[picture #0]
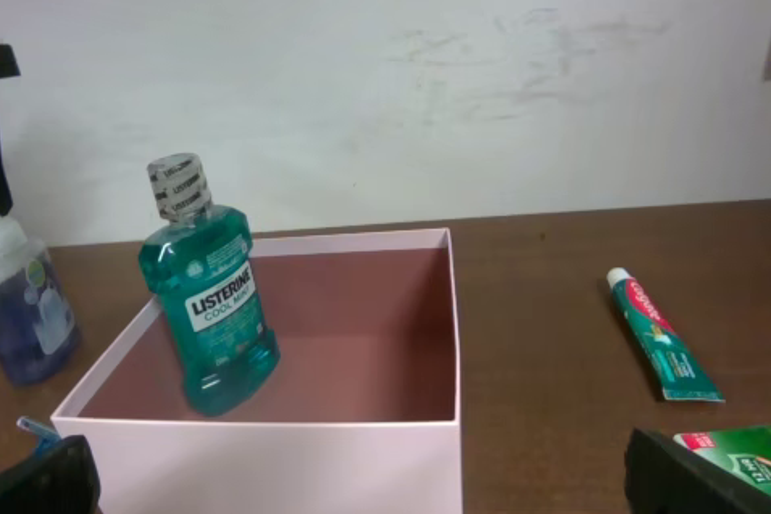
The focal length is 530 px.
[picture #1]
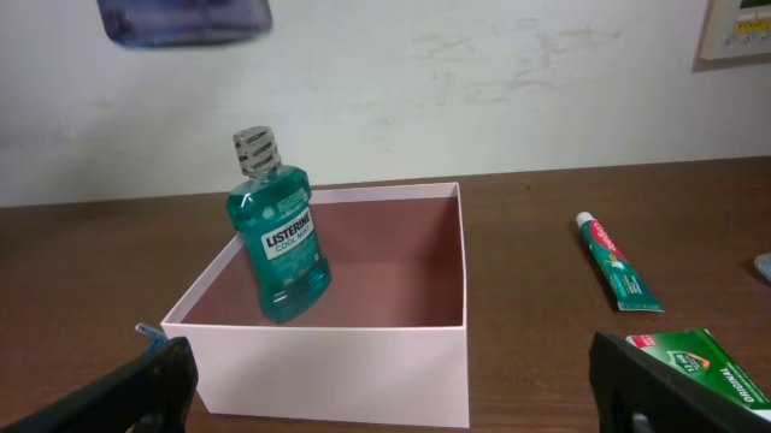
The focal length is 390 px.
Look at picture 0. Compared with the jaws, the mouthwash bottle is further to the left in the image.
